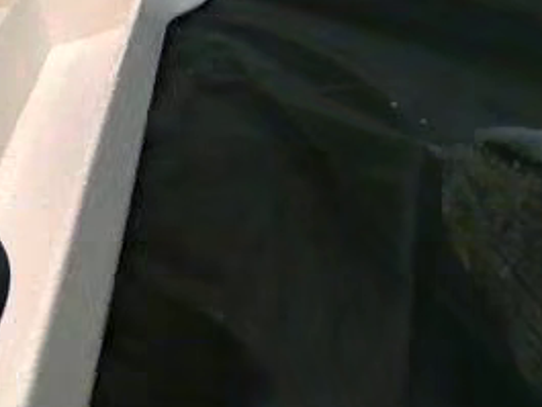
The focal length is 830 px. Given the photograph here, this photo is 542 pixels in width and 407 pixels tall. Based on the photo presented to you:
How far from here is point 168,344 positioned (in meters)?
0.21

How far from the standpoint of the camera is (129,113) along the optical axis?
28.2cm

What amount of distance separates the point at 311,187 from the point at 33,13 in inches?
5.89

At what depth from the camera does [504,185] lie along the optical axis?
9.5cm

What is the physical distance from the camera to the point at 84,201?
217 millimetres

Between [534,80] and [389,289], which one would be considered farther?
[534,80]

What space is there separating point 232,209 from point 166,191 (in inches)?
0.99

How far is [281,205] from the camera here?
25.9 cm

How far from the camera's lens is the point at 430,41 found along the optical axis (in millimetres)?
342

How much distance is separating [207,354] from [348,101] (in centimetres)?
12.8

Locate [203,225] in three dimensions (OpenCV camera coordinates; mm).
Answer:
(-21, 7, 254)

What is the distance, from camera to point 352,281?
22.7 cm

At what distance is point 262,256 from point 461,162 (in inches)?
5.38

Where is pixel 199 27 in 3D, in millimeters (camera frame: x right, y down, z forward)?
(-33, -82, 380)

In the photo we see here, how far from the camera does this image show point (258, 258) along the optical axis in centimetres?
23.9

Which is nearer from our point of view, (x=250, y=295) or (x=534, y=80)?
(x=250, y=295)

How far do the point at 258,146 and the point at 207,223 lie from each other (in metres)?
0.04

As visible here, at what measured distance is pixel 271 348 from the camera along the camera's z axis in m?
0.21

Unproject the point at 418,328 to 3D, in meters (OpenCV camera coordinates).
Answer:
(0.035, 0.029, 0.213)
